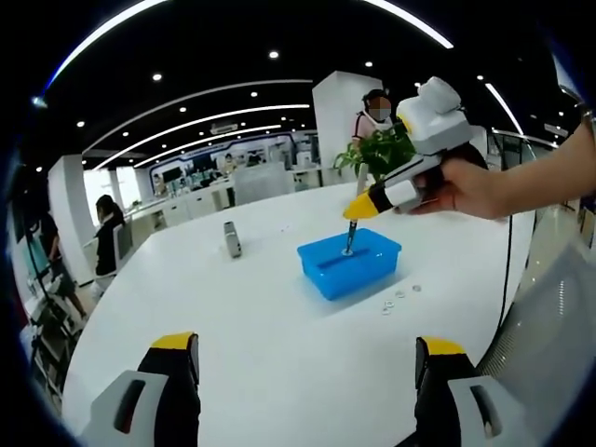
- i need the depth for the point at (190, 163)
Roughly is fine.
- Roughly 4.47 m from the viewpoint.
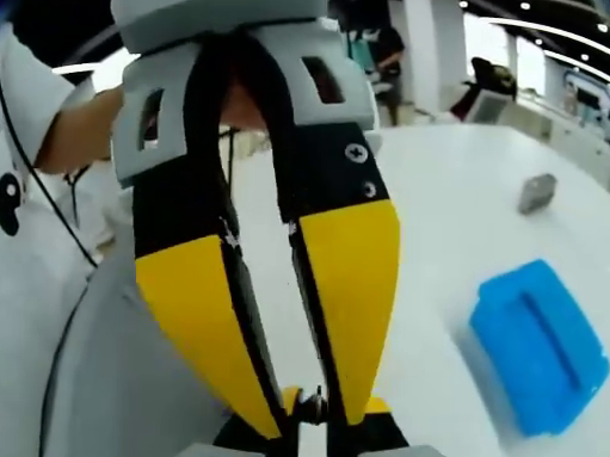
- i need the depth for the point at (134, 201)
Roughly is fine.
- Roughly 0.06 m from the viewpoint.
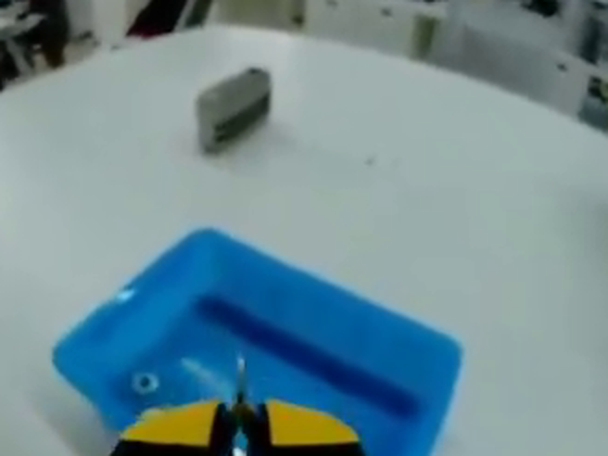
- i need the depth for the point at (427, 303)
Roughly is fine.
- Roughly 0.28 m from the viewpoint.
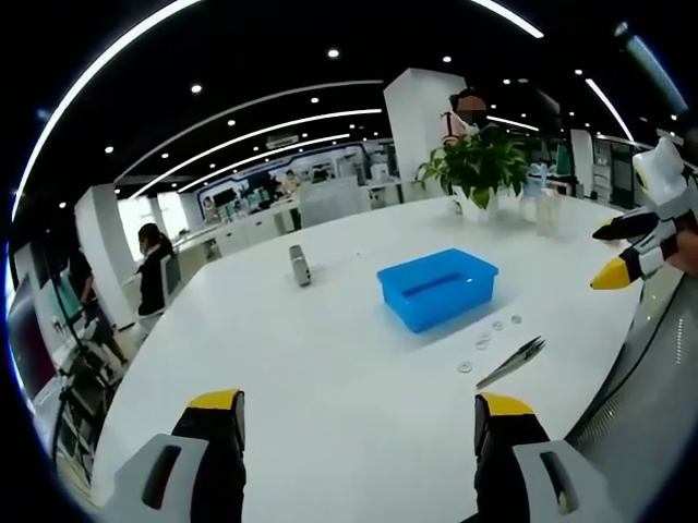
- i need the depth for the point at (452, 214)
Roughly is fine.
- Roughly 0.84 m from the viewpoint.
